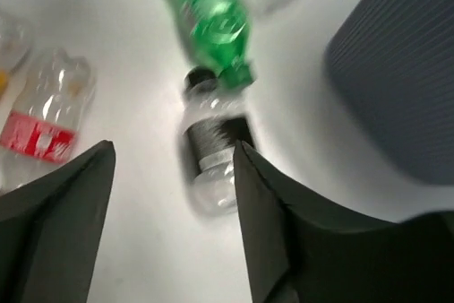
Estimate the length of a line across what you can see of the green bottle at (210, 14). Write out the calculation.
Physical size ≈ 6.3 cm
Opposite edges: (182, 28), (239, 1)
Size in pixels = sqrt((239 - 182)^2 + (28 - 1)^2) = 63 px
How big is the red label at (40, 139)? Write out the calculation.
Physical size ≈ 5.9 cm
Opposite edges: (3, 127), (71, 150)
Size in pixels = sqrt((71 - 3)^2 + (150 - 127)^2) = 72 px
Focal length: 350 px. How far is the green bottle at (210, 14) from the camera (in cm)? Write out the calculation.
Distance from the camera = focal length * physical size / size in pixels = 350 * 6.3 / 63 = 35.0 cm
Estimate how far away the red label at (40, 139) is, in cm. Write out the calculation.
Distance from the camera = focal length * physical size / size in pixels = 350 * 5.9 / 72 = 28.7 cm
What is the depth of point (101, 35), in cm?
37.9
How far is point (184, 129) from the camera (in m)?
0.341
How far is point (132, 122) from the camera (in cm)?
35.4
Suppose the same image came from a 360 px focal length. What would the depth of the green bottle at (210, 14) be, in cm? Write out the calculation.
Distance from the camera = focal length * physical size / size in pixels = 360 * 6.3 / 63 = 36.0 cm
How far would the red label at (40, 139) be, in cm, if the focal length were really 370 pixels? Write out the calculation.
Distance from the camera = focal length * physical size / size in pixels = 370 * 5.9 / 72 = 30.3 cm
